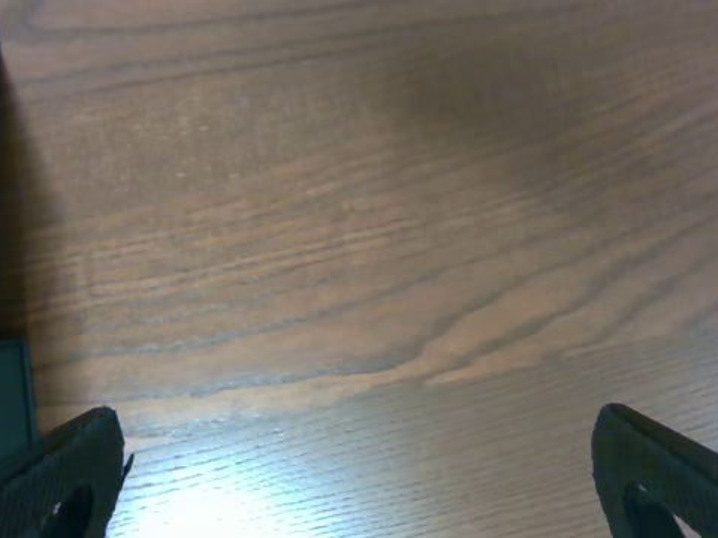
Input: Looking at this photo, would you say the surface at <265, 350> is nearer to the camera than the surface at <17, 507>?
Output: no
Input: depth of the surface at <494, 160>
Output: roughly 27.1 cm
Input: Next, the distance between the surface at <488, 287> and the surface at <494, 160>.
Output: roughly 7.1 cm
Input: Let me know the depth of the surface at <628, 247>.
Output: roughly 27.0 cm
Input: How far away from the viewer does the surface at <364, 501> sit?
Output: roughly 25.9 cm
